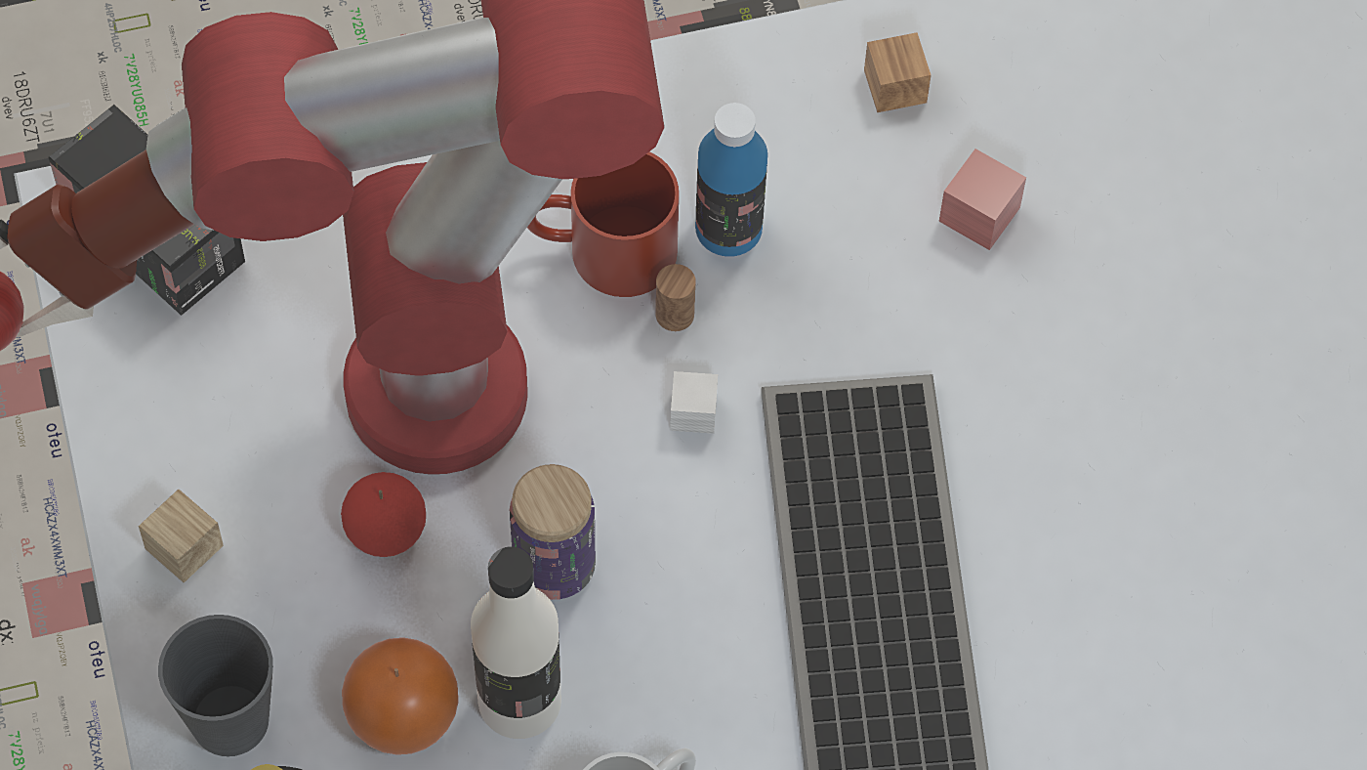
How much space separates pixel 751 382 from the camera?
2.564 m

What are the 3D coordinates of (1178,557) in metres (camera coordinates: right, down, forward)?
(0.365, 0.127, 2.503)

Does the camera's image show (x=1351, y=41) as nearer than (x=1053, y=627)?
No

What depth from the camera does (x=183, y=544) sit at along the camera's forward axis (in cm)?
244.9

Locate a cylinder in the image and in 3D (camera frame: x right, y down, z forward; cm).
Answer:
[675, 297], at (-0.6, -6.5, 253.7)

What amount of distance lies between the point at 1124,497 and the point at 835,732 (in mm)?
295

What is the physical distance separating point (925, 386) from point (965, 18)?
34.3 centimetres

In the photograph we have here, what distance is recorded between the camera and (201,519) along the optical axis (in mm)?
2459

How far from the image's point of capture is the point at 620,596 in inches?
97.67

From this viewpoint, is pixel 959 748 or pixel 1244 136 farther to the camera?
pixel 1244 136

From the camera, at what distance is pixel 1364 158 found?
2.664 m

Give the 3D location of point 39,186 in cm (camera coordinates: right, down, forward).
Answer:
(-50.0, -15.4, 263.3)

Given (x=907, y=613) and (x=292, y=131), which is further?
(x=907, y=613)

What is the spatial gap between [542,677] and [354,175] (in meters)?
0.498

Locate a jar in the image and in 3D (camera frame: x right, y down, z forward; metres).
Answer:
(555, 529), at (-0.090, 0.101, 2.380)

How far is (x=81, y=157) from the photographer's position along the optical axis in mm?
2557

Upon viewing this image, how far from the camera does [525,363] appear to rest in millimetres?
2533

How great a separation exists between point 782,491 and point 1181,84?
490 millimetres

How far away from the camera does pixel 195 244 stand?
2524mm
